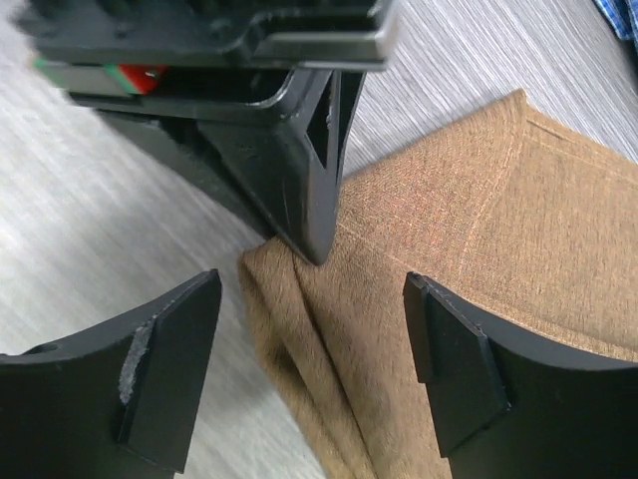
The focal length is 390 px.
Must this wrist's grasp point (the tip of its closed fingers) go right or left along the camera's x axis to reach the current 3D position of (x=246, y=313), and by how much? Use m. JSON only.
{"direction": "left", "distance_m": 0.030}

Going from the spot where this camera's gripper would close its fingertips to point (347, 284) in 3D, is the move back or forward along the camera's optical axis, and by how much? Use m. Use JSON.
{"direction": "forward", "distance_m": 0.024}

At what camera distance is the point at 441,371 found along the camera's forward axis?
0.376ft

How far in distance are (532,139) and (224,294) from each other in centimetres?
21.3

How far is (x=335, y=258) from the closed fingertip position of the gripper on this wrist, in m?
0.030

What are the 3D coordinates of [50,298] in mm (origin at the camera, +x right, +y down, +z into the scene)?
(-104, 23, 148)

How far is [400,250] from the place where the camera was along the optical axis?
19.8 cm

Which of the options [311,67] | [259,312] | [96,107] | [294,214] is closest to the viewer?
[311,67]

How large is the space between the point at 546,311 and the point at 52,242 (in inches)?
10.09

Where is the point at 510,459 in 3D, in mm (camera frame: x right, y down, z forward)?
(37, 43, 75)

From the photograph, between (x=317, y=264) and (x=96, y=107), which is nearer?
(x=96, y=107)

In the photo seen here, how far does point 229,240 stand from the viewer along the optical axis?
0.572 ft

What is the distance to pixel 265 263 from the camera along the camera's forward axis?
16.2 centimetres

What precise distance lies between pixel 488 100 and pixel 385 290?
145mm

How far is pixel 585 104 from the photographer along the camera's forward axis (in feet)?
0.884

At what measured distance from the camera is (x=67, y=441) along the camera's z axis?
0.212ft

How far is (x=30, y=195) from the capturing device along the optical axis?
0.494 ft

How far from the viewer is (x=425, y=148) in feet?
0.692

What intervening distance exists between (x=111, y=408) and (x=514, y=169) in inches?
9.52

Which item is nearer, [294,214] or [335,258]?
[294,214]

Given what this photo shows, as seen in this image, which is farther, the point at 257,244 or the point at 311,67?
the point at 257,244

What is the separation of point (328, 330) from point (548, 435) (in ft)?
0.362

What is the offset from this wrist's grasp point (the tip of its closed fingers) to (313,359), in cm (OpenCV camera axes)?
(0.0, 3.4, 2.0)

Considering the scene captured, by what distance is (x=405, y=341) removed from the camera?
0.184 meters

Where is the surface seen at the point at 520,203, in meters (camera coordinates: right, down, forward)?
(0.122, -0.022, 0.236)

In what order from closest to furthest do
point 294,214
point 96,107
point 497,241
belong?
point 96,107
point 294,214
point 497,241

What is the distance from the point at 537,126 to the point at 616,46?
115 mm
